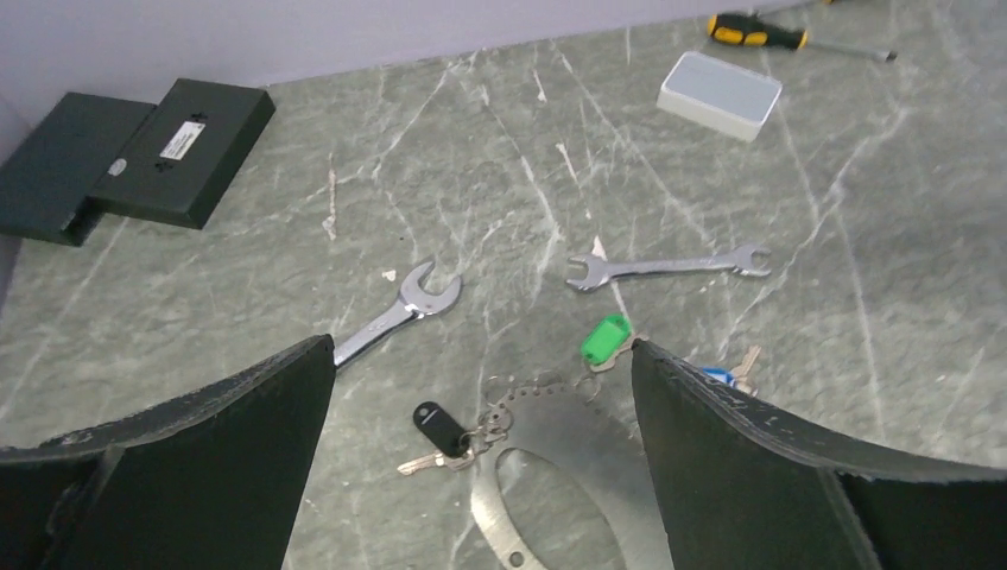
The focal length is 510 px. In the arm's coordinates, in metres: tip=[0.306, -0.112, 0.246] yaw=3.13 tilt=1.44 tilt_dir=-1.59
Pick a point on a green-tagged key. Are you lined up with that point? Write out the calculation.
Green-tagged key: at (607, 341)
Spot straight below the gripper: (492, 494)
Error right in the picture ≈ 0.087 m
Error up in the picture ≈ 0.110 m
Picture right, in the arm's axes = (cos(yaw), sin(yaw)) = (cos(3.13), sin(3.13)) = (-1.000, 0.012)
Picture up, in the arm's axes = (-sin(yaw), cos(yaw)) = (-0.012, -1.000)
Move = error right × picture right + error up × picture up = 0.087 × (-1.000, 0.012) + 0.110 × (-0.012, -1.000) = (-0.088, -0.109) m
Target = tip + move = (0.306, -0.112) + (-0.088, -0.109) = (0.218, -0.221) m
Distance to move = √((-0.088)² + (-0.109)²) = 0.140 m
Lined up (within 0.02 m)? 0.140 ≥ 0.02, so no
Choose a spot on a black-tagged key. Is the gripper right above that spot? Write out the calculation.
Black-tagged key: at (439, 429)
Spot straight below the gripper: (492, 494)
Error right in the picture ≈ -0.038 m
Error up in the picture ≈ 0.043 m
Picture right, in the arm's axes = (cos(yaw), sin(yaw)) = (cos(3.13), sin(3.13)) = (-1.000, 0.012)
Picture up, in the arm's axes = (-sin(yaw), cos(yaw)) = (-0.012, -1.000)
Move = error right × picture right + error up × picture up = -0.038 × (-1.000, 0.012) + 0.043 × (-0.012, -1.000) = (0.037, -0.043) m
Target = tip + move = (0.306, -0.112) + (0.037, -0.043) = (0.343, -0.155) m
Distance to move = √(0.037² + (-0.043)²) = 0.057 m
Lined up (within 0.02 m)? 0.057 ≥ 0.02, so no
